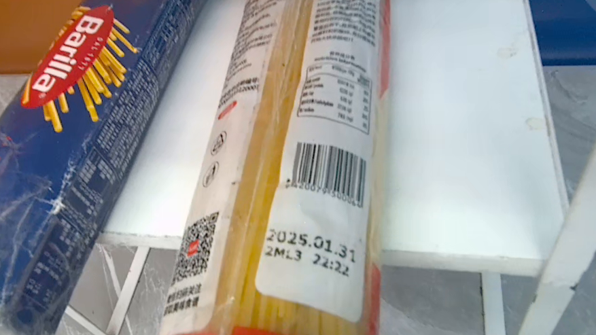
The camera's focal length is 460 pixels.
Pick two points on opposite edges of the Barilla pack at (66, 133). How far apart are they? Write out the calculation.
Physical span ~ 6.3 cm
Edges: (11, 101), (128, 170)
Span in the image = sqrt((128 - 11)**2 + (170 - 101)**2) = 136 px
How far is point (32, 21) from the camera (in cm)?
60.9
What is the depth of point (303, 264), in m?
0.144
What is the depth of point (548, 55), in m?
0.435
